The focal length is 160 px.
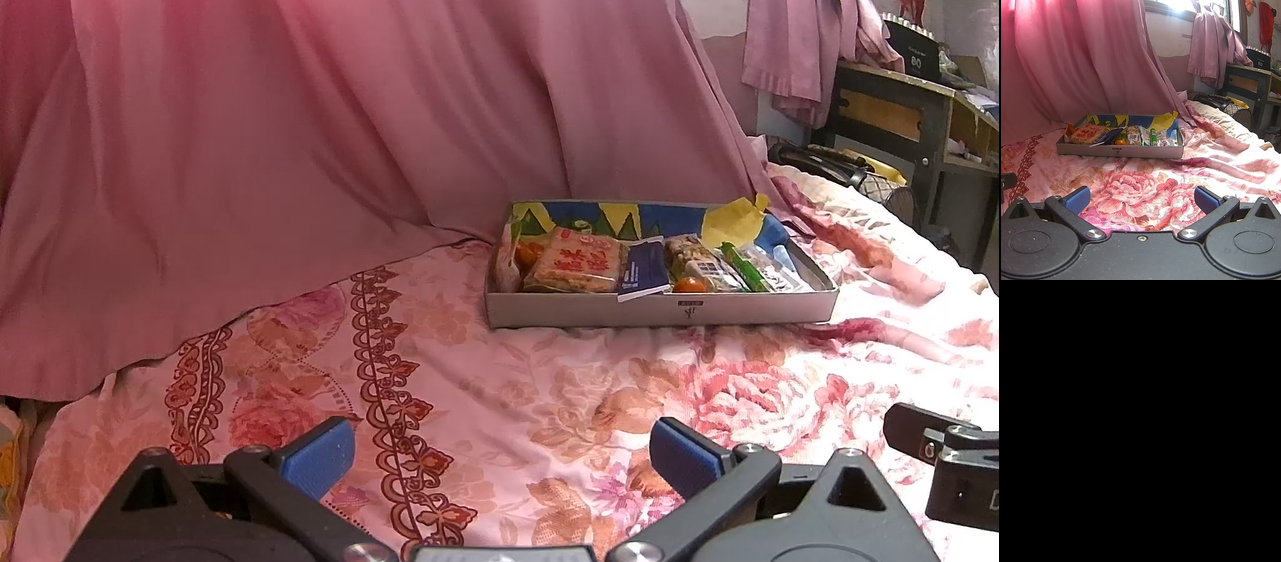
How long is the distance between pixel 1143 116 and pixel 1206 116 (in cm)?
24.4

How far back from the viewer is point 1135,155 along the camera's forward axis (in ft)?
1.351

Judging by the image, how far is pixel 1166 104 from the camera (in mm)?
669

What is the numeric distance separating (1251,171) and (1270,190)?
82 mm

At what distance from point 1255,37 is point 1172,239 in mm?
1589

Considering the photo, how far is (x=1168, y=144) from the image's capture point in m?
0.445

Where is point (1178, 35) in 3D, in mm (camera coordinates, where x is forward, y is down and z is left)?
(735, -577, -200)

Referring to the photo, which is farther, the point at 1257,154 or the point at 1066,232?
the point at 1257,154

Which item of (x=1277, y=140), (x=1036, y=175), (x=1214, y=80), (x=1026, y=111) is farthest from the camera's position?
(x=1277, y=140)

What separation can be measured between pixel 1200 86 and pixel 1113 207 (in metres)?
0.886

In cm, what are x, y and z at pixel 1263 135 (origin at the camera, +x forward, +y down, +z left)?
(138.0, -6.4, -133.2)

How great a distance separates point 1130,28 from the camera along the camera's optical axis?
0.517m

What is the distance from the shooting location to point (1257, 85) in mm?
677

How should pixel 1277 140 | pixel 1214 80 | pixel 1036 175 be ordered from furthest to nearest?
1. pixel 1277 140
2. pixel 1214 80
3. pixel 1036 175

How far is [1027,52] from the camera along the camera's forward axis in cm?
41.6

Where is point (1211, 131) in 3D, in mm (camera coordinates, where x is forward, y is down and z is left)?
(524, -30, -245)

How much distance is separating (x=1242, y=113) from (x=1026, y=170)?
817 millimetres

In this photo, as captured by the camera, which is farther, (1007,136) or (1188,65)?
(1188,65)

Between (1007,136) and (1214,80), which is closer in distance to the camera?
(1007,136)

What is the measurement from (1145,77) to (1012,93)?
58.4 cm

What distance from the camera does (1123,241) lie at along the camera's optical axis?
0.160ft

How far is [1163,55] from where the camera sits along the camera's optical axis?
29.99 inches

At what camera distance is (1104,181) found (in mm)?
340
